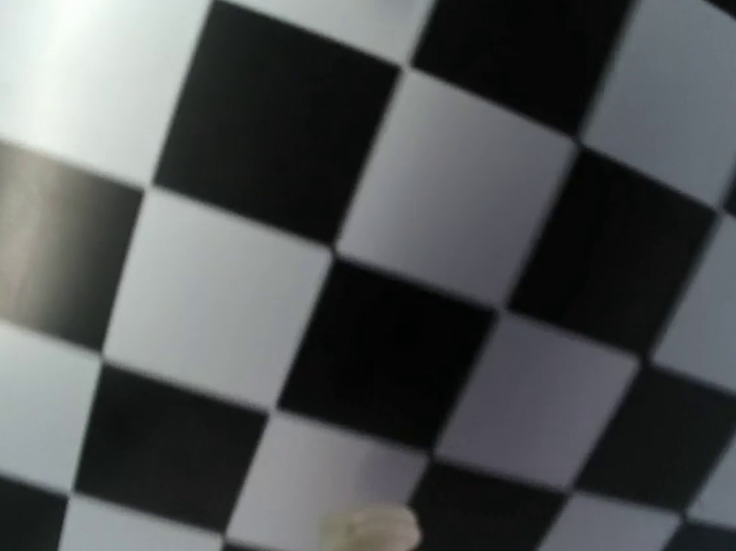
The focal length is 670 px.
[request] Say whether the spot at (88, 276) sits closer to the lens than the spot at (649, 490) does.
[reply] yes
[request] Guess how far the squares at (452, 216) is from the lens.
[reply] 111 mm
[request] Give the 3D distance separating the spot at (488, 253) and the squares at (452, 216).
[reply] 9 mm
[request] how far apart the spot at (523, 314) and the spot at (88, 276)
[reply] 76 mm
